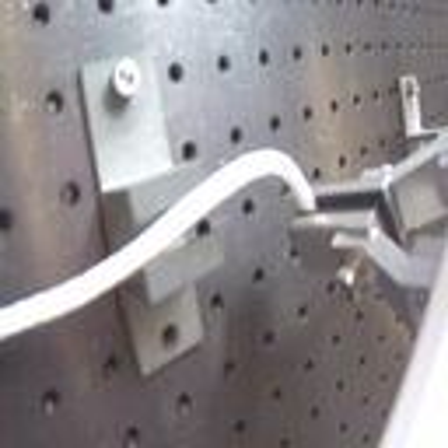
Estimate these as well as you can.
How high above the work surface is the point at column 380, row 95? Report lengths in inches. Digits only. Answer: 0.0
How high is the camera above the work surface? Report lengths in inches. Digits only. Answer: 5.1
